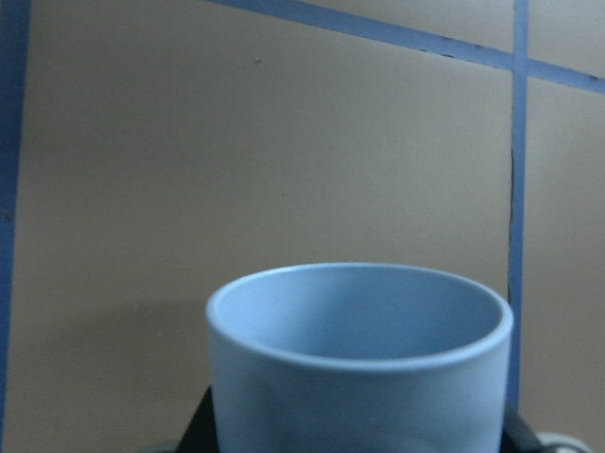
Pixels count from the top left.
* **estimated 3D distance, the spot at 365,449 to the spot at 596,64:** 279 millimeters
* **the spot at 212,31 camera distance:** 196 millimeters
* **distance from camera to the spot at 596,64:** 276 millimeters
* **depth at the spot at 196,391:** 188 millimeters
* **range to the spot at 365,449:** 104 millimeters
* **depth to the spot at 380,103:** 223 millimeters
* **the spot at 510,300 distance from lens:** 247 millimeters
